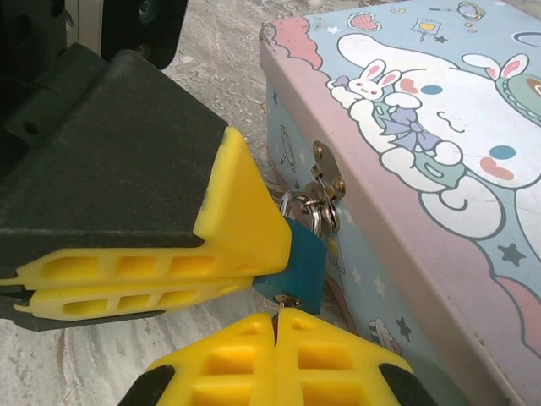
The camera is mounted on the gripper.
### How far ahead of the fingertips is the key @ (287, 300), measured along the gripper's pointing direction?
13 mm.

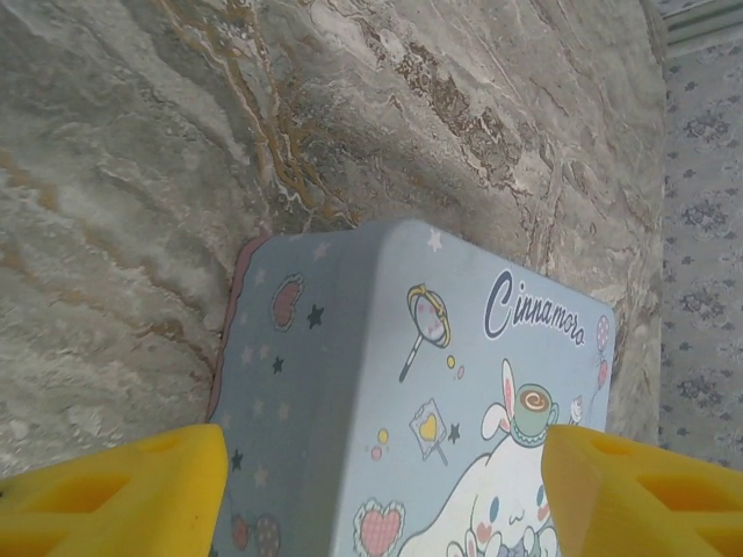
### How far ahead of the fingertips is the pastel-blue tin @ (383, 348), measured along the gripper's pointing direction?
24 mm.

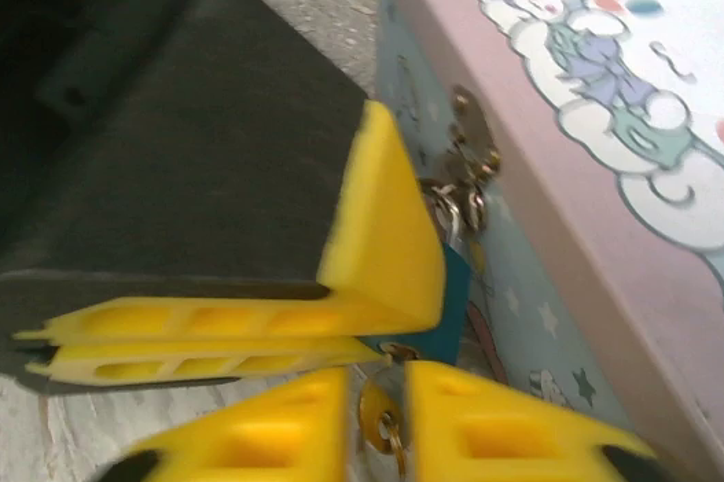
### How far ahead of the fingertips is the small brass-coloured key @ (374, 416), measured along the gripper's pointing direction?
24 mm.

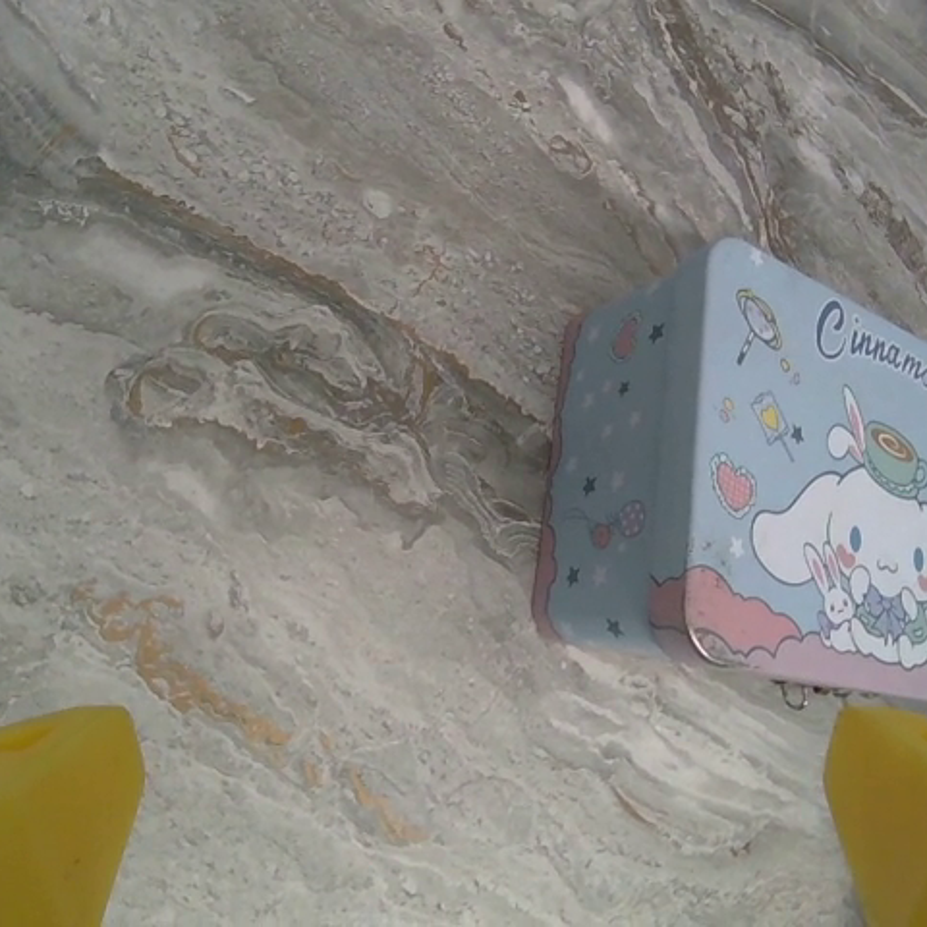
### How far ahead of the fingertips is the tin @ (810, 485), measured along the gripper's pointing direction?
139 mm.

